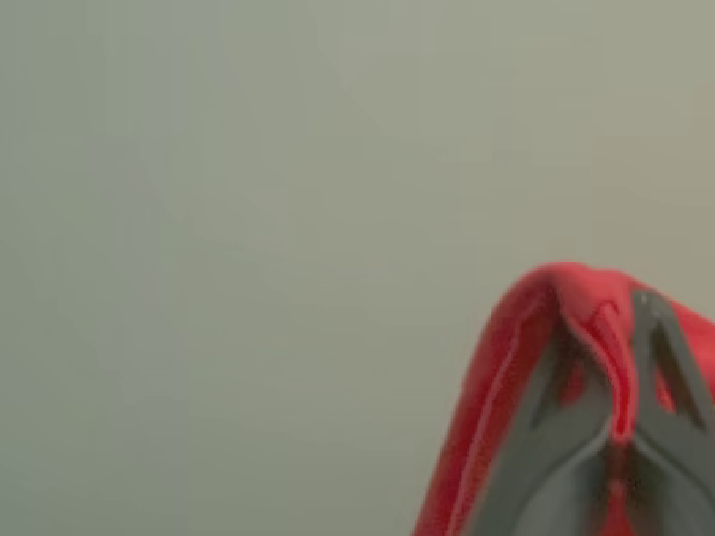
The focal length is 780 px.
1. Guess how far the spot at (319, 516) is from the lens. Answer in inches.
22.2 in
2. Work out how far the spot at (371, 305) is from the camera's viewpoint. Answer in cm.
49.7 cm
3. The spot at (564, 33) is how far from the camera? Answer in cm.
42.0 cm
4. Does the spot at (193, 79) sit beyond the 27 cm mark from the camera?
Yes
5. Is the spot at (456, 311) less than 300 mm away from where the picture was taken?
No
